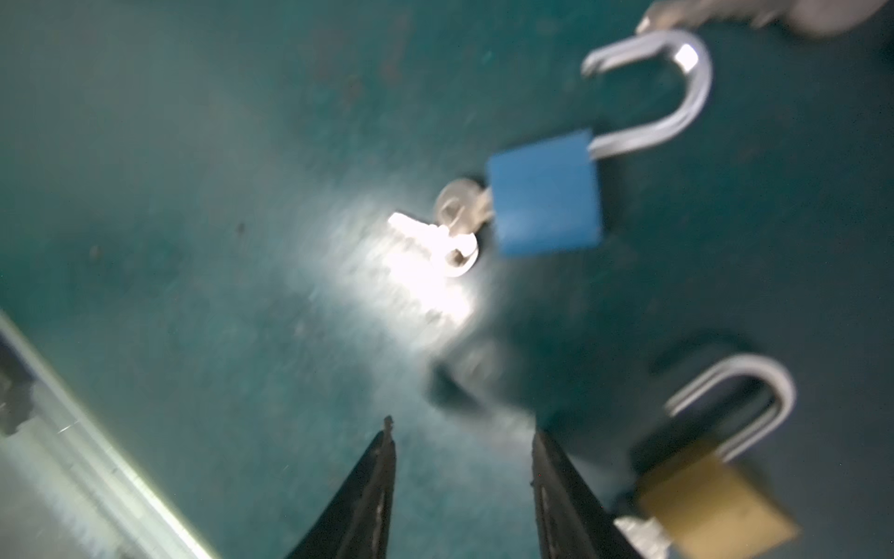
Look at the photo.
[request] Does nudging the brass padlock near 710,503 on its right side, as the camera sees it, move it farther or closer, relative to the small blue padlock near 545,194?
[reply] closer
[request] Suppose the brass padlock near 710,503 gets bumped rightward in the photo. Does that move it toward the centre?
[reply] no
